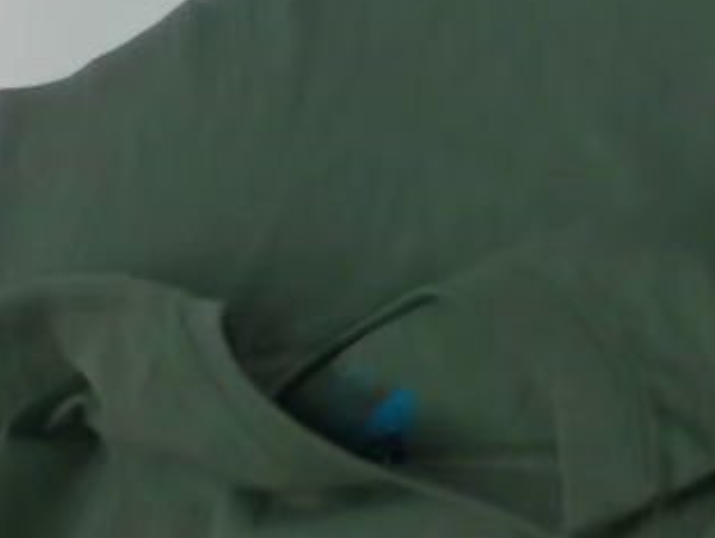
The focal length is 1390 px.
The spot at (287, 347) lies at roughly 49.3 cm from the camera.
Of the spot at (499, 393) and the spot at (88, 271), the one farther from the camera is the spot at (88, 271).
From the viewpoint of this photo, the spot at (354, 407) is 44.9 cm away.
